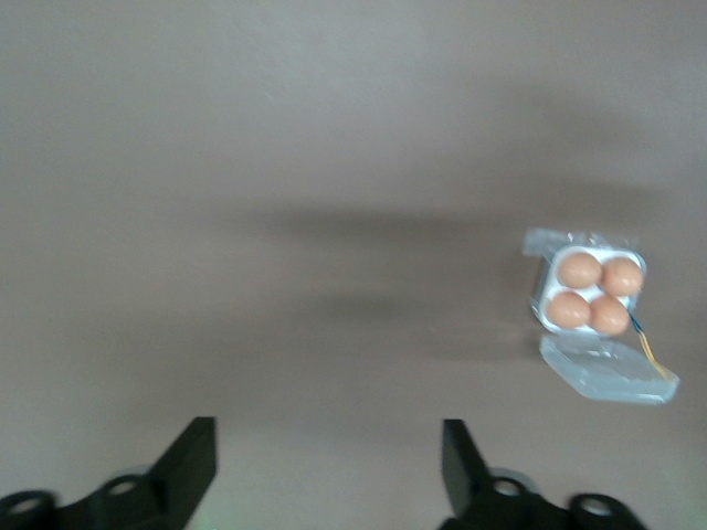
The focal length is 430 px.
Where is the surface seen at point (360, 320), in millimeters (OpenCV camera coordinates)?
(4, 59, 499)

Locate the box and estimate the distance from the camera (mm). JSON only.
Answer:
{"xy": [590, 298], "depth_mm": 464}

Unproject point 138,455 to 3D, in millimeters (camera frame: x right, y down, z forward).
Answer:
(-282, 240, 547)

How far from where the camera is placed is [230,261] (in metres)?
0.471

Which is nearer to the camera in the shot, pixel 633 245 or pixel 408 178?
pixel 408 178

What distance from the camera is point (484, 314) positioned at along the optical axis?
50.3cm

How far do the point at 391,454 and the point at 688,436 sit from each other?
40.2 cm

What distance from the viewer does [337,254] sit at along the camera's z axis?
47.3 cm

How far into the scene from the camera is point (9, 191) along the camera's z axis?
43.8cm

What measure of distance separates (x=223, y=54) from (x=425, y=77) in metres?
0.196

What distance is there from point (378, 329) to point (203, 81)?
0.320m

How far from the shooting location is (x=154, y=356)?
19.82 inches

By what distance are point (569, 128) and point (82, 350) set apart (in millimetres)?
596

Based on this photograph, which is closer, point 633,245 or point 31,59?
point 31,59

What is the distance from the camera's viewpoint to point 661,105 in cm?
43.6

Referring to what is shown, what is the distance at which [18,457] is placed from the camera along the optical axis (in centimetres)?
54.1

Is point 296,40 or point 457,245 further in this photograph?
point 457,245

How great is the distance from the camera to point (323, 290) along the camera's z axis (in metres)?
0.486
